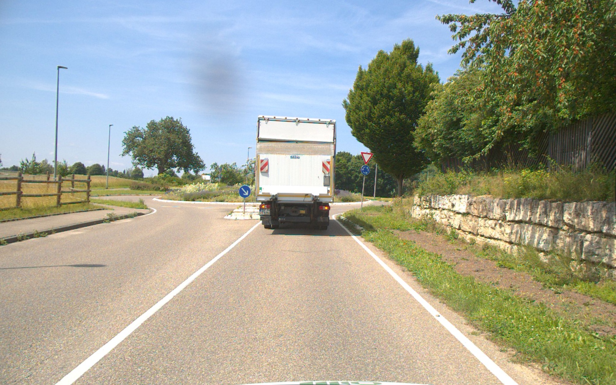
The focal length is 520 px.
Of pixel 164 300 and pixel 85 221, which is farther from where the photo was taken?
pixel 85 221

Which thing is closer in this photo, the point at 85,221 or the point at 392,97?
the point at 85,221

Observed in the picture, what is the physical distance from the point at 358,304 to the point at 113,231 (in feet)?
37.7

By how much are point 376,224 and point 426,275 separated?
1051 cm

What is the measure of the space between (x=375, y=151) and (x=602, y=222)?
25.0m

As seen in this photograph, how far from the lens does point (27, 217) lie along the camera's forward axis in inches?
691

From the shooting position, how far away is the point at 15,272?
27.7 ft

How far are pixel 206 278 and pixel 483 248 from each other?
315 inches

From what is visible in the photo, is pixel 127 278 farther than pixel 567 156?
No

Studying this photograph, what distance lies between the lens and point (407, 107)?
105ft

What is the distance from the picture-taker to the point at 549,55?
25.3 feet

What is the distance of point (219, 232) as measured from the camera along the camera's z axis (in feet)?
56.9

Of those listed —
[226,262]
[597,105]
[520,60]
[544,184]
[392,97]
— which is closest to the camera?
[520,60]

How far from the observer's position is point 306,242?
47.5 ft

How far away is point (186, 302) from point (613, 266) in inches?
271

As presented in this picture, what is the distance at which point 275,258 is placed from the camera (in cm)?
1105

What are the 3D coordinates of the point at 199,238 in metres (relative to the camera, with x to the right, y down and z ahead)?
(-3.25, 1.34, 14.88)

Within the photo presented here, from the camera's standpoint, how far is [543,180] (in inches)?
504

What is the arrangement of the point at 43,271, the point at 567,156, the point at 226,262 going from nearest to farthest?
1. the point at 43,271
2. the point at 226,262
3. the point at 567,156

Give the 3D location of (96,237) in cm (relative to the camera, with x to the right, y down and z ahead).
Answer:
(-604, 128, 1444)

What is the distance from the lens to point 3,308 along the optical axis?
19.6 ft

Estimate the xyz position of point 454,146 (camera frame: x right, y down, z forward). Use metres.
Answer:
(5.69, -1.66, 20.92)

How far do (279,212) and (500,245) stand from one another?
705 cm
